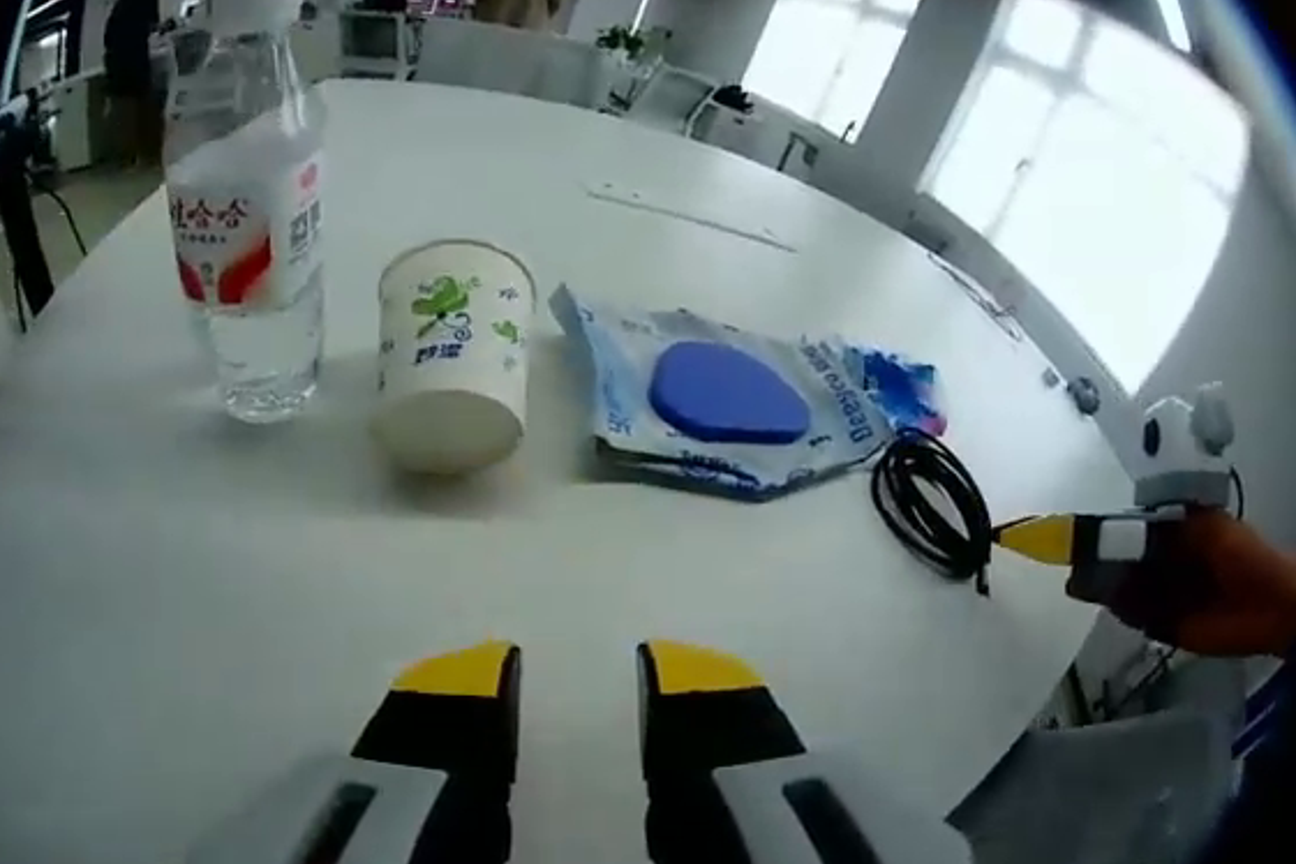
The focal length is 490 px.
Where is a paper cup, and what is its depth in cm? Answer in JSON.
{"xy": [451, 356], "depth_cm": 15.8}
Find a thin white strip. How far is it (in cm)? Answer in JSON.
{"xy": [694, 213], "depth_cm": 51.3}
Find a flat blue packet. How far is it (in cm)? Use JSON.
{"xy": [717, 396], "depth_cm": 26.0}
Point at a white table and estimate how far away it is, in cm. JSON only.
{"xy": [174, 576], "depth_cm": 12.4}
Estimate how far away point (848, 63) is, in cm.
245.3
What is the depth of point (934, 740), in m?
0.154
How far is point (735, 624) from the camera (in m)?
0.180
